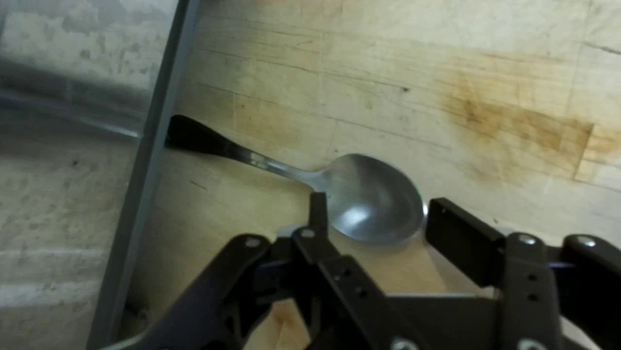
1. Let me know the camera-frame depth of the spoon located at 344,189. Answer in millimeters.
188 millimeters
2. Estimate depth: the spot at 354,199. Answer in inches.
7 inches
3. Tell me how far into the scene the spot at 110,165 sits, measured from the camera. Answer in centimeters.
17 centimeters
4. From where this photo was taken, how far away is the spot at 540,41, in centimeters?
15 centimeters
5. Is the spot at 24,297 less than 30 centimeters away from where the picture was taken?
Yes
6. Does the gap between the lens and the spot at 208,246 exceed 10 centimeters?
Yes
